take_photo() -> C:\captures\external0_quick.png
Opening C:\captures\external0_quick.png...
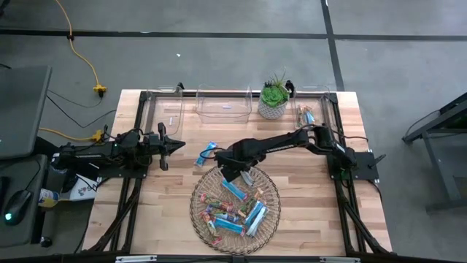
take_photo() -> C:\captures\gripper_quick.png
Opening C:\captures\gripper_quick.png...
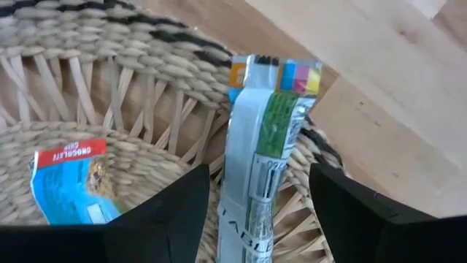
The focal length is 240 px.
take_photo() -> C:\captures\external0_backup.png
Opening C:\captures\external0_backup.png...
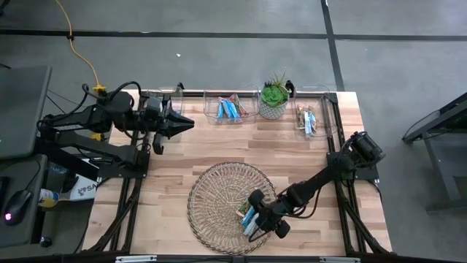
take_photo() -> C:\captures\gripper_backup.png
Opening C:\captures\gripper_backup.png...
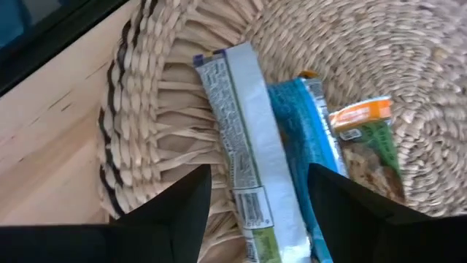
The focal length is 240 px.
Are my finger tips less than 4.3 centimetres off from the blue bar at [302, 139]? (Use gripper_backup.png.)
yes
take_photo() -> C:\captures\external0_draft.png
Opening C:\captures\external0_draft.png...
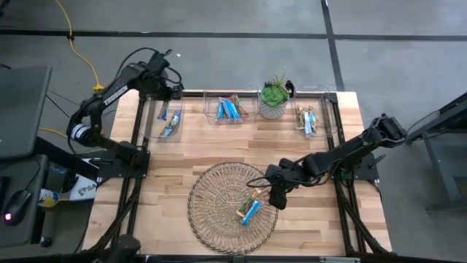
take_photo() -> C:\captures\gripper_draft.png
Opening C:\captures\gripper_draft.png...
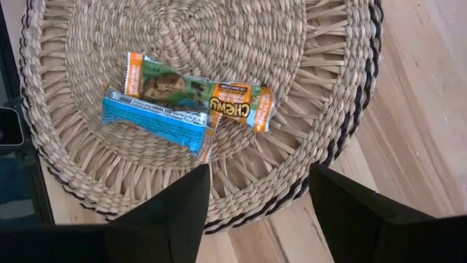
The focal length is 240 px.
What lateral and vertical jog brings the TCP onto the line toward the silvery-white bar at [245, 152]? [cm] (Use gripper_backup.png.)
Go 0.7 centimetres to the left and 0.6 centimetres up.
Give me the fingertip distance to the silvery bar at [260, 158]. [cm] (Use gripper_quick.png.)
It measures 1.7 centimetres.
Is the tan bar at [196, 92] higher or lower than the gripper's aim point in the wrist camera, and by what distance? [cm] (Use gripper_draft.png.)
Jog 1.8 centimetres up.
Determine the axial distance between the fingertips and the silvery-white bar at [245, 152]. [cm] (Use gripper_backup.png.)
About 0.8 centimetres, forward only.
